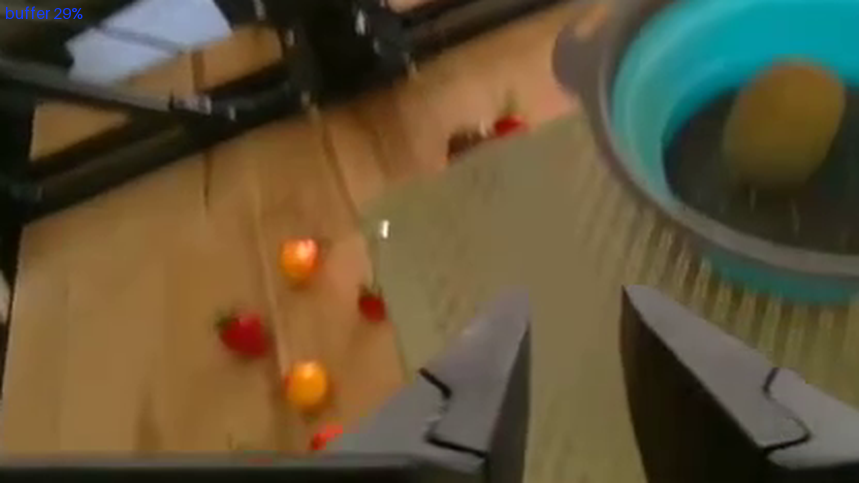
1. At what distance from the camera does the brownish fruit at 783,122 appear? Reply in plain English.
Along the camera's viewing axis, the brownish fruit at 783,122 is 308 mm out.
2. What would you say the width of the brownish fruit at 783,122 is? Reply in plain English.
The breadth of the brownish fruit at 783,122 is about 49 mm.
